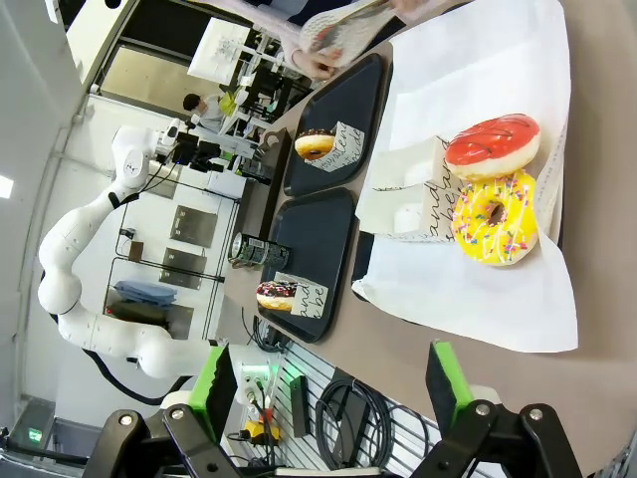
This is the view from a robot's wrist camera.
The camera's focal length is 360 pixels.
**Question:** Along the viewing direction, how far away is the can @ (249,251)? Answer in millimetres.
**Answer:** 696 mm or so.

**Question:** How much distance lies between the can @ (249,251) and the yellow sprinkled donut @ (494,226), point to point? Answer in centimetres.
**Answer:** Close to 50.1 cm.

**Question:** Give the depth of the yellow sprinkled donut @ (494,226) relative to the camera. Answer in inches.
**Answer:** That's 11.3 in.

